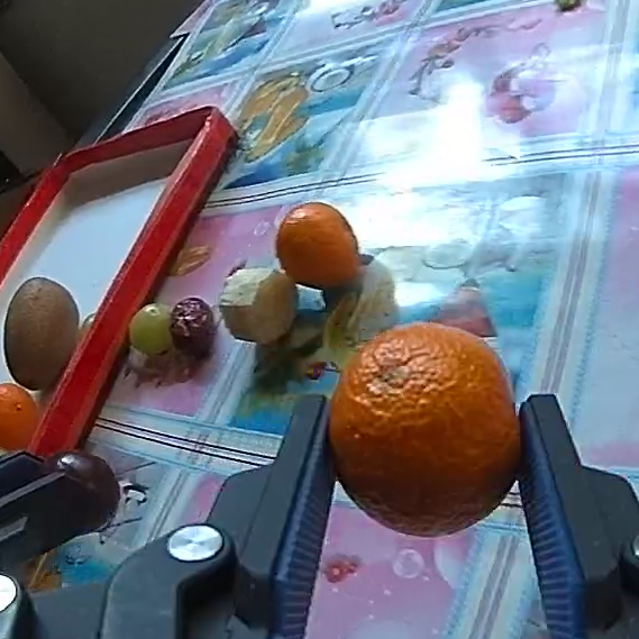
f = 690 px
(1) Estimate depth: the cylindrical heater located at (2,139). I need it in centimetres. Digits only.
Solution: 168.6
(2) For a 1.2cm opening, is the orange located at (427,444) narrow enough?
Solution: No.
(3) Please determine how far apart the cylindrical heater located at (2,139) and the kiwi located at (39,317) are. I need it in centimetres. Digits only.
Solution: 171.8
